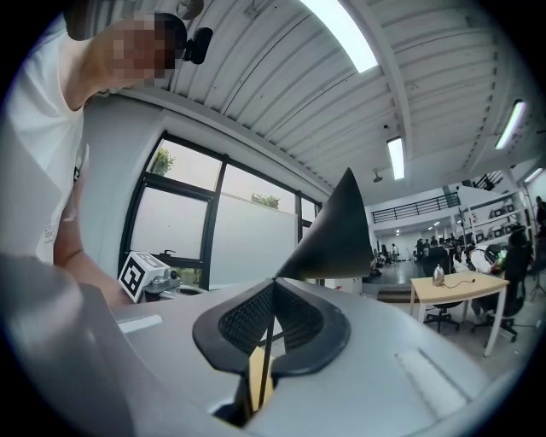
> How far are the spot at pixel column 268, row 253 and the spot at pixel column 179, row 183 from each other in metres?
Around 1.59 m
> If I'm looking through this camera, how far away is the spot at pixel column 177, row 231 in metres?
Around 1.22 m
> camera-to-spot at pixel column 249, row 131 minus camera-to-spot at pixel column 167, row 238 in metres?
Around 0.50 m
